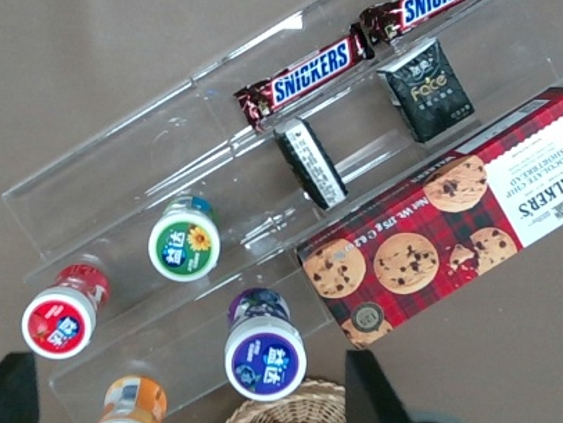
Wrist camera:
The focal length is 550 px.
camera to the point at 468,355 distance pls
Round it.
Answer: About 65 centimeters.
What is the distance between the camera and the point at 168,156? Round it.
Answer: About 57 centimeters.
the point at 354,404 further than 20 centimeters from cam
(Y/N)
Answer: N.
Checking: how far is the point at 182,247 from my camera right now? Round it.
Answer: About 41 centimeters.
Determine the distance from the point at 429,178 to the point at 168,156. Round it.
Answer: About 27 centimeters.
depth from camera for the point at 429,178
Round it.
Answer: About 44 centimeters.
